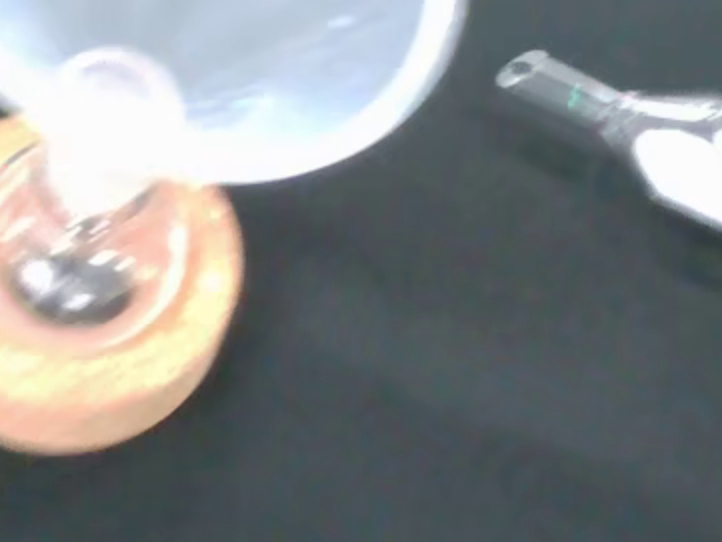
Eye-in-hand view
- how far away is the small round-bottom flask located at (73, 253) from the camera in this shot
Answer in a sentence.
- The image puts the small round-bottom flask located at (73, 253) at a depth of 10.8 in.
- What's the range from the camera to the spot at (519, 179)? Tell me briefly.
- The depth of the spot at (519, 179) is 14.6 in.
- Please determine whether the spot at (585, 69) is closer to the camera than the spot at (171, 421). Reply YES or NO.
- NO
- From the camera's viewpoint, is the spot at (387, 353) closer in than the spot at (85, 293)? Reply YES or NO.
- NO
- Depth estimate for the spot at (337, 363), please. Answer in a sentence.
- In this image, the depth of the spot at (337, 363) is roughly 13.0 in.
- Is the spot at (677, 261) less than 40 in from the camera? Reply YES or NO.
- YES
